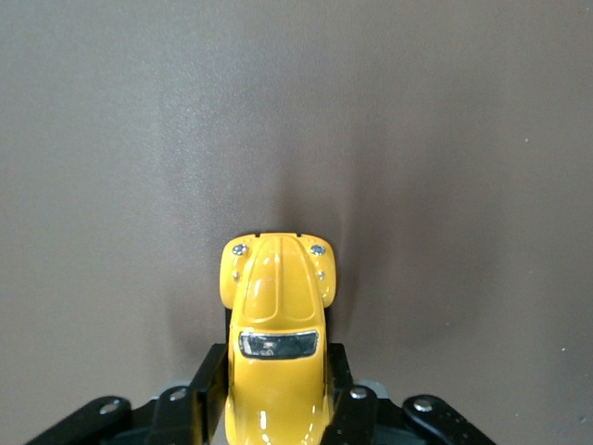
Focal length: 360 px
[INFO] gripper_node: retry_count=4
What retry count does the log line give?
The log line gives a retry count of 4.
How far is the spot at pixel x=263, y=146 located from the car @ x=278, y=334?
7.7 centimetres or so.
Using depth, how far is the spot at pixel x=135, y=59 from the spot at pixel x=372, y=202?
About 11.5 centimetres apart.
For the car @ x=278, y=334 and the spot at pixel x=293, y=228, which is farther from the camera?
The spot at pixel x=293, y=228 is further away.
Please report the distance between the lens and the spot at pixel x=135, y=59.
Looks like 14.5 centimetres.
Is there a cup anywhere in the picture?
No, there isn't.
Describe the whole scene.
A shiny yellow toy car with a rounded body sits between two black gripper fingers at the bottom of the view. The surface behind it is plain grey, with soft shadows and a few tiny light specks.
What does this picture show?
It shows a yellow toy car between the black fingers of a gripper, against a plain grey surface.
